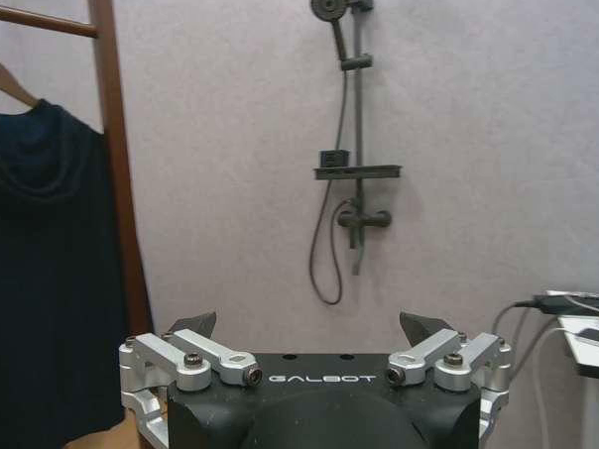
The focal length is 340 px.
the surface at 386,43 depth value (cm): 110.6
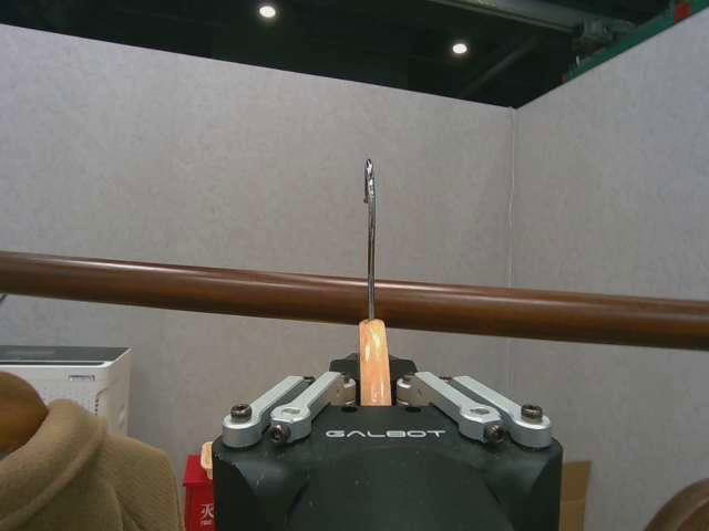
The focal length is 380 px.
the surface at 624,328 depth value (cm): 16.6
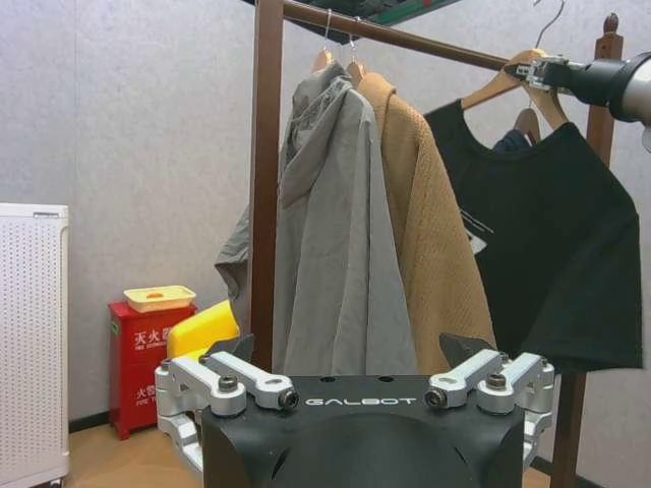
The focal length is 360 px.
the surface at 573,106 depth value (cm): 132.9
